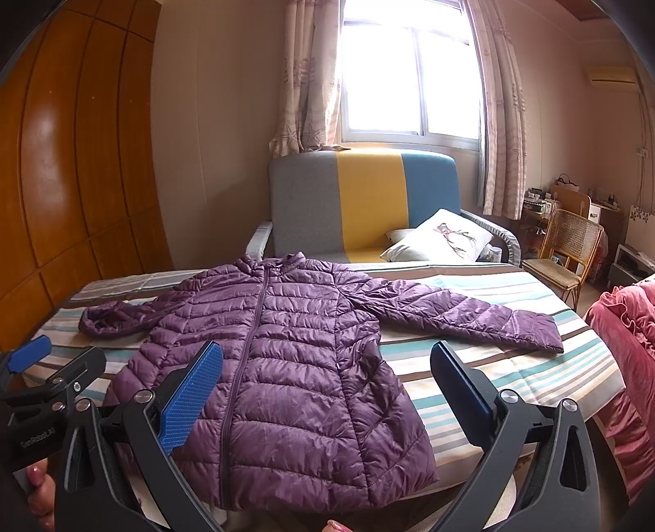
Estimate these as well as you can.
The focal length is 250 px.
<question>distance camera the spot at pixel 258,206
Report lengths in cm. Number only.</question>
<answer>162.5</answer>
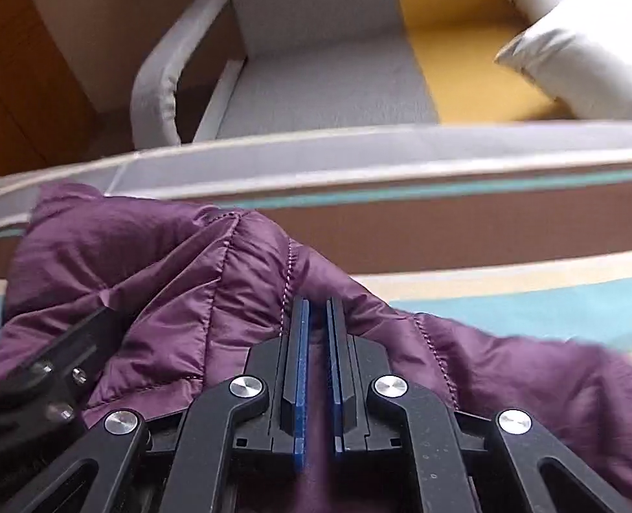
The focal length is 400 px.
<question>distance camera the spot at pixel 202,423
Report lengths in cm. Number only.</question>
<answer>7.0</answer>
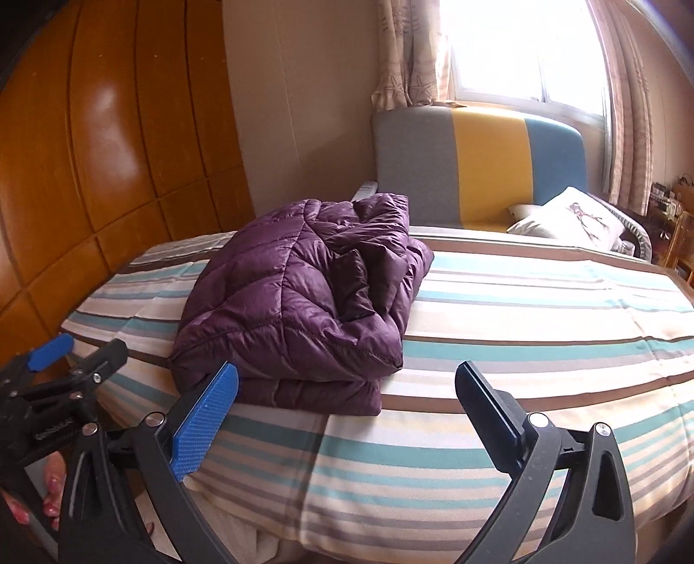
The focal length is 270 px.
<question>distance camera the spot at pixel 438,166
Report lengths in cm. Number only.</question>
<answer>106.4</answer>
